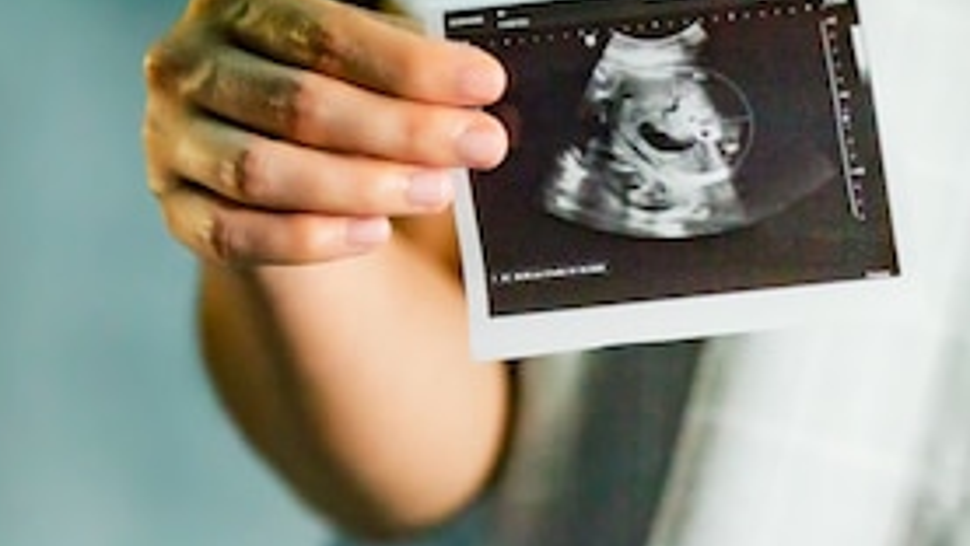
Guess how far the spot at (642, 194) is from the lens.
779 mm
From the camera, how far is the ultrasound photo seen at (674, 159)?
783 mm
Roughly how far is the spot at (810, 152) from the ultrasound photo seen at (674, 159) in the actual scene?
32 mm
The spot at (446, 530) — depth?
799 mm
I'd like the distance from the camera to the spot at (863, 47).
793 mm
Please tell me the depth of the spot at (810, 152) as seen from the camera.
785 mm
